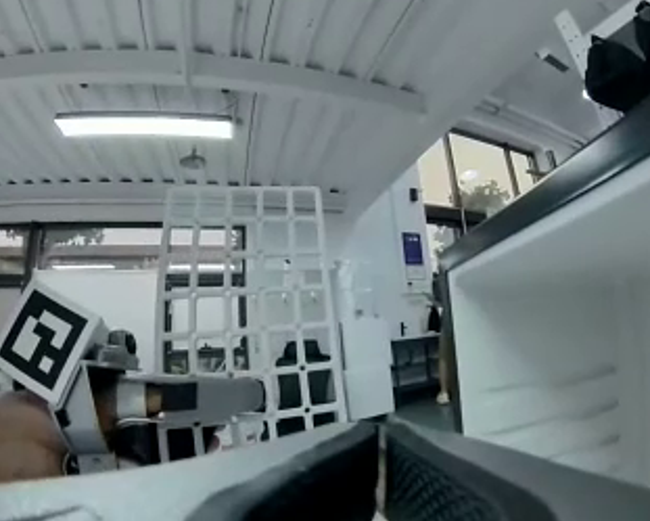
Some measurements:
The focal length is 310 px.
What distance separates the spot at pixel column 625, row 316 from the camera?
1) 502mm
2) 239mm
2)
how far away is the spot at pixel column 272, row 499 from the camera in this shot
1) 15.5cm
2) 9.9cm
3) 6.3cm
3)
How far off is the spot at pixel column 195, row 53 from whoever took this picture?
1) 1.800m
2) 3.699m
1)
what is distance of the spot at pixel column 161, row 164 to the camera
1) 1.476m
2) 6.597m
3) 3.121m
3)
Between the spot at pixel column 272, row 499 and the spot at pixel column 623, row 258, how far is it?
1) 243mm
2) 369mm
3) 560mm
1)
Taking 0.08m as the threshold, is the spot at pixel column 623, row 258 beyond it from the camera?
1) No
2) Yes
2)
